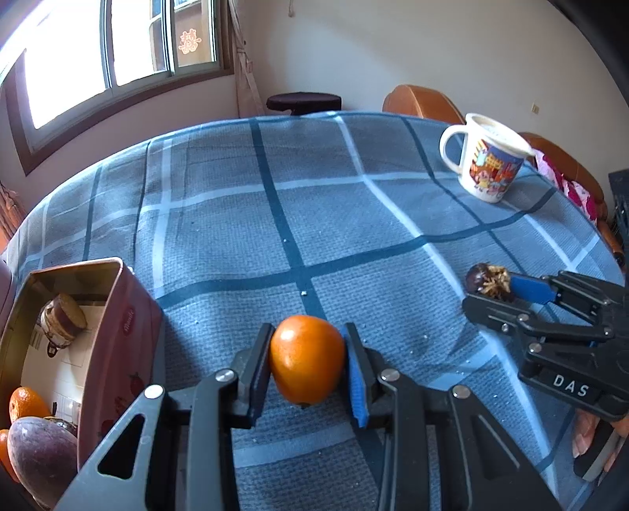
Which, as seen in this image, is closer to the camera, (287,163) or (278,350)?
(278,350)

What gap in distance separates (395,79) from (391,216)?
89.44 inches

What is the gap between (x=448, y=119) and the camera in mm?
840

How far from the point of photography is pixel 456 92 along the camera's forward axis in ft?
4.80

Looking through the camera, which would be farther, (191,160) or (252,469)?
(191,160)

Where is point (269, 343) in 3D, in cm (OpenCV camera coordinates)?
(-1.7, 3.3, 10.1)

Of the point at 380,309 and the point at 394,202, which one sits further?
the point at 394,202

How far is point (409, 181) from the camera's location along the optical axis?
0.814 feet

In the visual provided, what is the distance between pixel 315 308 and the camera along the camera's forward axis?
146 mm

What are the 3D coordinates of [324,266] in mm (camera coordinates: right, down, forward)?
(12, -2, 168)

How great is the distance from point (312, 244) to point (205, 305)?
0.09 metres

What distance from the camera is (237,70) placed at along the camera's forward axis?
4.908ft

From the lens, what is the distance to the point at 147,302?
12.3 cm

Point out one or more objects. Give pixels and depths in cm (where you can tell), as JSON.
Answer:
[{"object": "purple fruit", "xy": [39, 452]}, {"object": "dark stool", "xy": [303, 103], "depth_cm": 149.8}, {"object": "open pink tin box", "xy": [118, 315], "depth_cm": 9.4}, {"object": "orange fruit", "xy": [307, 360], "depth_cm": 8.9}]

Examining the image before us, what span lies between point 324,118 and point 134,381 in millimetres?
315

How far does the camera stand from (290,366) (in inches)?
3.49

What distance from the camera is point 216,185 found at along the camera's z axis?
0.21 metres

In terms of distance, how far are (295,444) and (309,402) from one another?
0.090 feet
